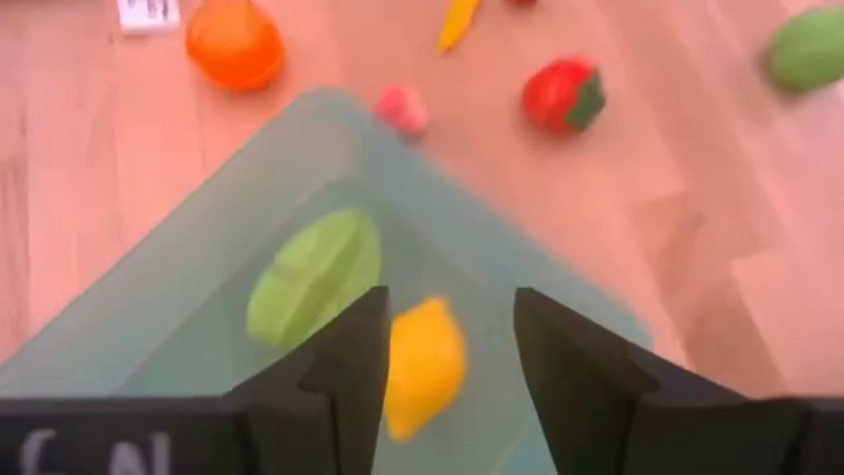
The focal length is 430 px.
[request] If the pea pod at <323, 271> were shoved straight away from the red fruit at <563, 100>, which way would it slide in the camera's view, left or right?
[reply] Left.
[request] To drag a selection box from the center of the red fruit at <563, 100> to the center of the pea pod in top-origin pixel coordinates, would the y displacement be positive or negative?
[reply] Positive.
[request] Which should a helper touch first if told to work through the objects from right to left in this photo, the red fruit at <563, 100> or the pea pod?
[reply] The red fruit.
[request] If this photo were flipped upside down, would the pea pod appear below the red fruit at <563, 100>?
[reply] No.
